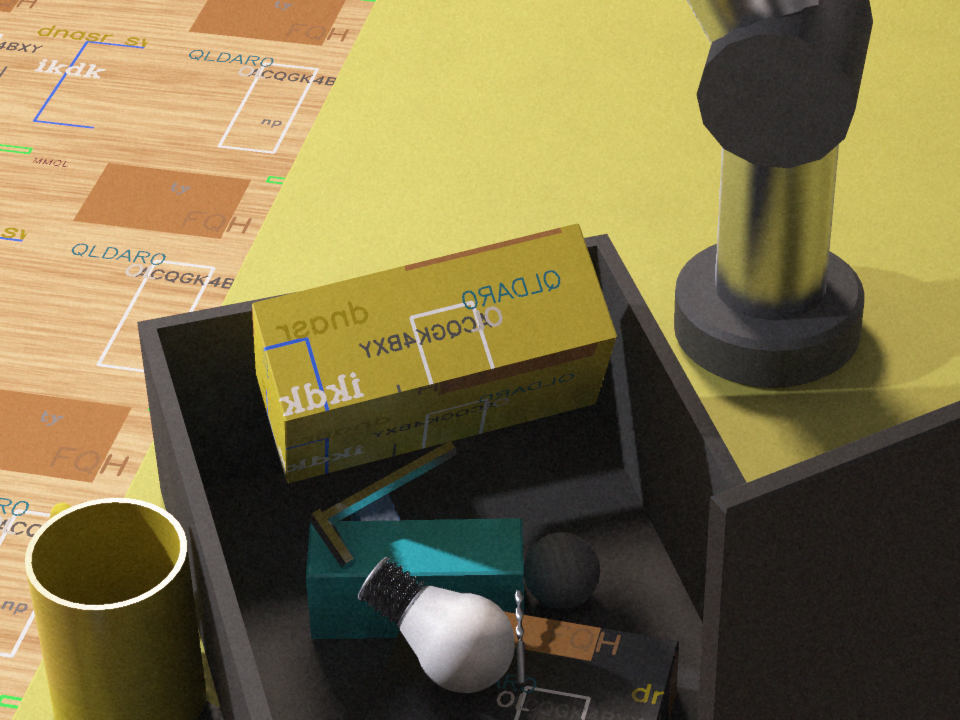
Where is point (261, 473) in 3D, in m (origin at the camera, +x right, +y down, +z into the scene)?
(-0.122, 0.063, 1.340)

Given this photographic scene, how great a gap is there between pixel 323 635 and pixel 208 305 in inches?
50.94

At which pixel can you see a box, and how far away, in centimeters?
(432, 351), 116.4 centimeters

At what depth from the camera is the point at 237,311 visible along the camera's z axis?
1268 millimetres

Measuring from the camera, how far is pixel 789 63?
4.151 feet

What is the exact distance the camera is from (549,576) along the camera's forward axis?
1.23 m

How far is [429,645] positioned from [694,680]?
155mm

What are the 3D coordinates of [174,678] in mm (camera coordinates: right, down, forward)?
(-149, 155, 1172)

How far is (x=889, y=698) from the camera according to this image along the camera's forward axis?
2.412 feet

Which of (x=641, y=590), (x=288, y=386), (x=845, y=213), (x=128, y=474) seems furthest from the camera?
(x=128, y=474)

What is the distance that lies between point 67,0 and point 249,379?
1.79m

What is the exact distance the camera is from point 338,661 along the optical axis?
48.45 inches

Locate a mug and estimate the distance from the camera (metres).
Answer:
(120, 640), 1.138 metres

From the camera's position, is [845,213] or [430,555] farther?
[845,213]

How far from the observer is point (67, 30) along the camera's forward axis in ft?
9.62

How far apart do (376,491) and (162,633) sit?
142mm

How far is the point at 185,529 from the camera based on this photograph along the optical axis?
121.0 cm

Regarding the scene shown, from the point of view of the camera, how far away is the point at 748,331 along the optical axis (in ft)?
4.54

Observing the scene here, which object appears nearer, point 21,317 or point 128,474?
point 128,474
